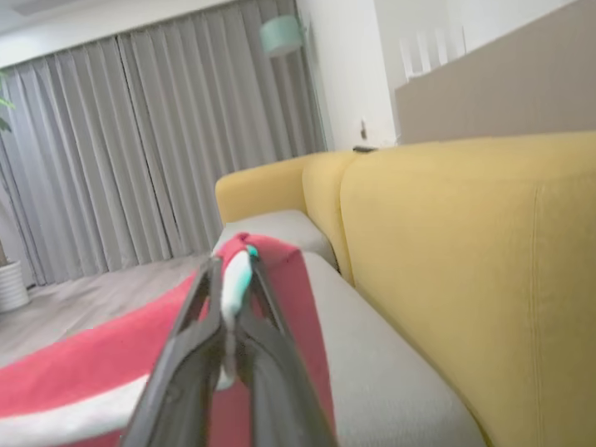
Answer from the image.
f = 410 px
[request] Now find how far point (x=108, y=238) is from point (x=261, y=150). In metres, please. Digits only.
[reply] 1.62
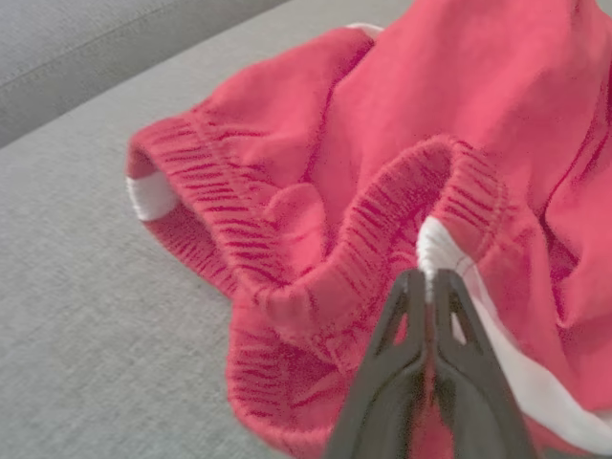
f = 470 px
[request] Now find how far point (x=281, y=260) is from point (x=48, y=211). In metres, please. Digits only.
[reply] 0.13
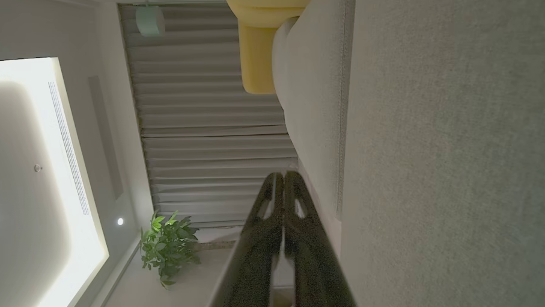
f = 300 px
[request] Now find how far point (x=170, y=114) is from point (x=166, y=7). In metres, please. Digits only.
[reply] 1.21
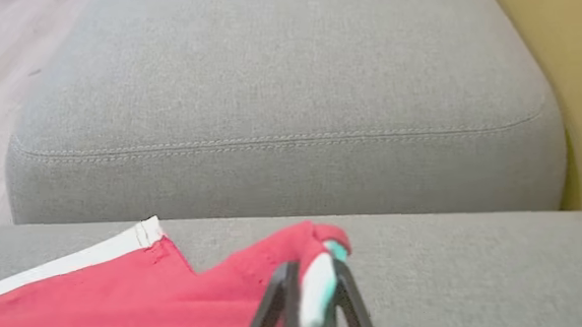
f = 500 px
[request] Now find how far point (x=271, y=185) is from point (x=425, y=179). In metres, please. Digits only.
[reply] 0.14
